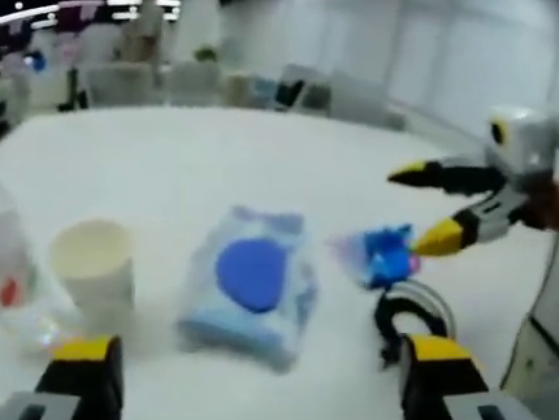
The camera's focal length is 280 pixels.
Viewing this photo upside down, on which side of the blue lid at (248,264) does the paper cup appear: right or left?
right
If motion from the blue lid's position to the paper cup's position continued one more equal step, would it end up to the left or right of the paper cup?
left
In a nearest-first ordering of the blue lid and the paper cup by distance from the camera, would placing the paper cup first be correct or wrong?
correct
